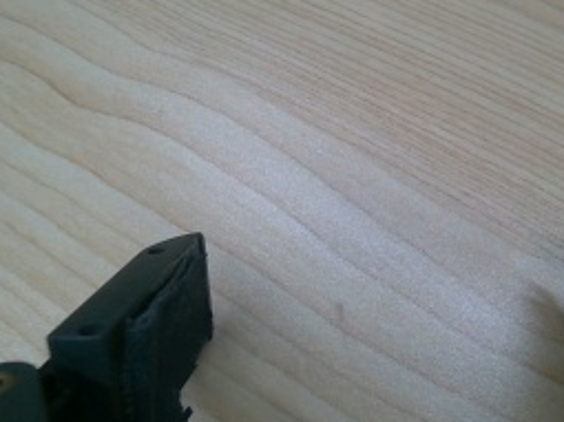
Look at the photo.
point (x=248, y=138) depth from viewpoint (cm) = 13.1
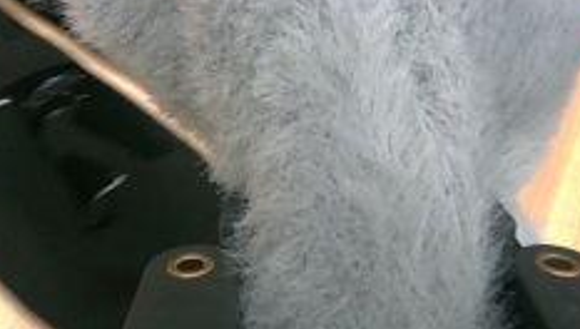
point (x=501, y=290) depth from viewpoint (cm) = 7.6
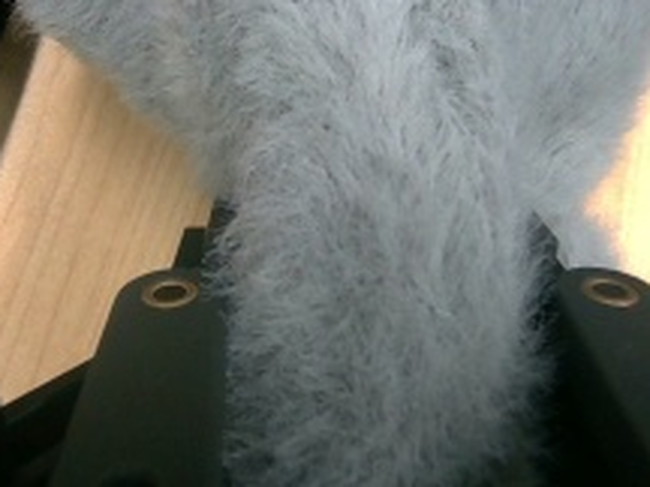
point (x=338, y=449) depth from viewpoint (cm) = 7.5
